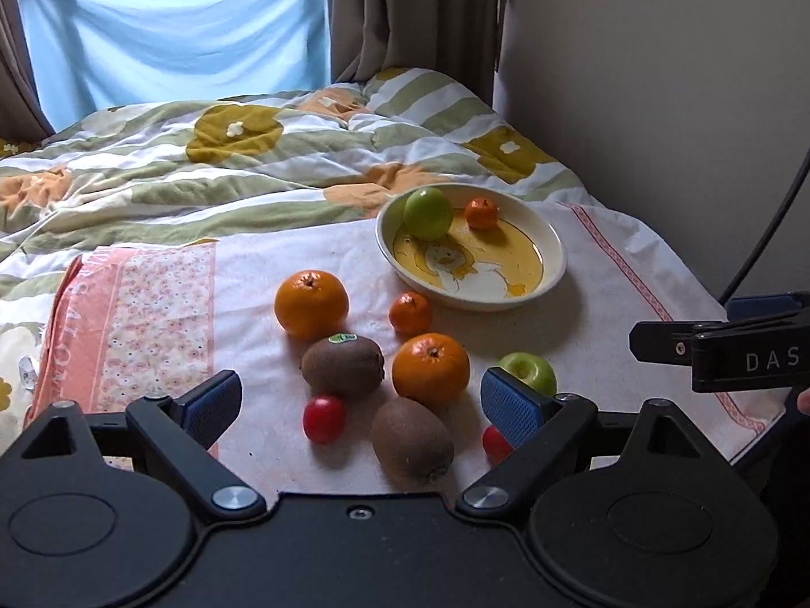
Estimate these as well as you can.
- If someone looks at this photo as it is, which side, left or right, should they search for the yellow duck plate at pixel (x=553, y=271)?
= right
- Which side of the yellow duck plate at pixel (x=553, y=271) do I nudge, left or right, so it ends up closer to the middle of the image?
= right
